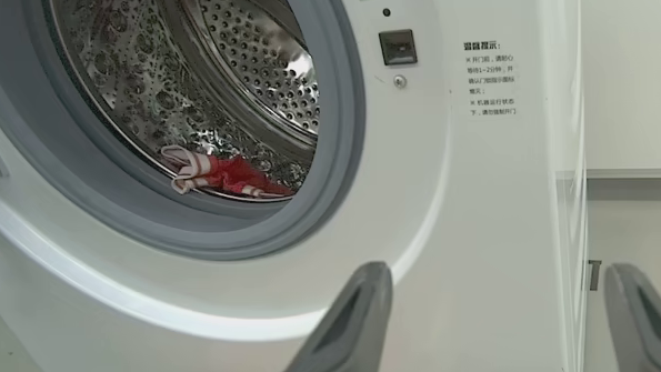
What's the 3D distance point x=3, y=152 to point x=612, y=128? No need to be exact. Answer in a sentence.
The distance separating point x=3, y=152 and point x=612, y=128 is roughly 78 cm.

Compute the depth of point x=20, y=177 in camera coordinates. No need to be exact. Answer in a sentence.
The z-distance from the camera to point x=20, y=177 is 52 cm.

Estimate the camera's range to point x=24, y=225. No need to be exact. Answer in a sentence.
From the viewpoint of this photo, point x=24, y=225 is 54 cm away.

